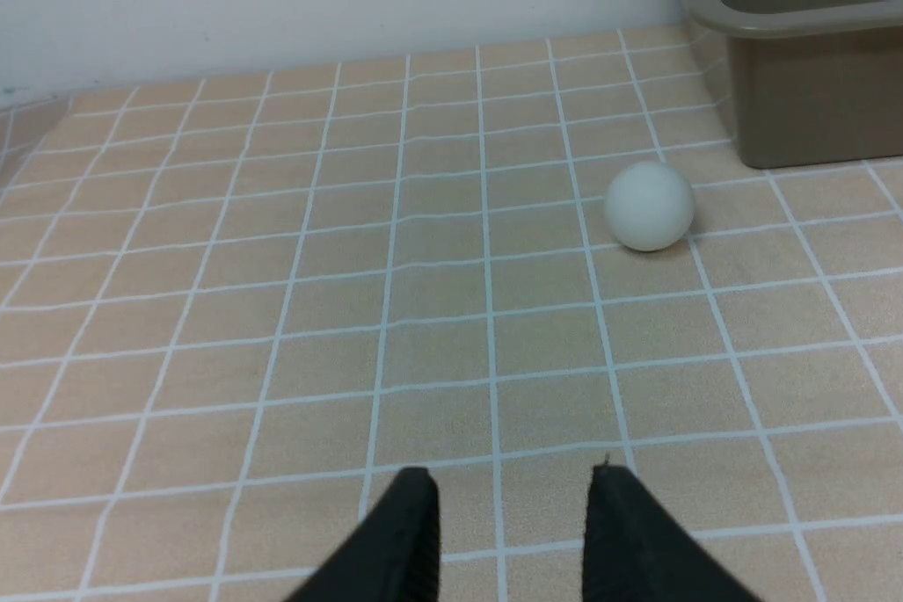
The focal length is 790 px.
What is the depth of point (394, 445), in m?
0.305
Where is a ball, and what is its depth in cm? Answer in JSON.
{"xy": [648, 206], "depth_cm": 34.9}
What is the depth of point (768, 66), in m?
0.354
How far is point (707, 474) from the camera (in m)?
0.281
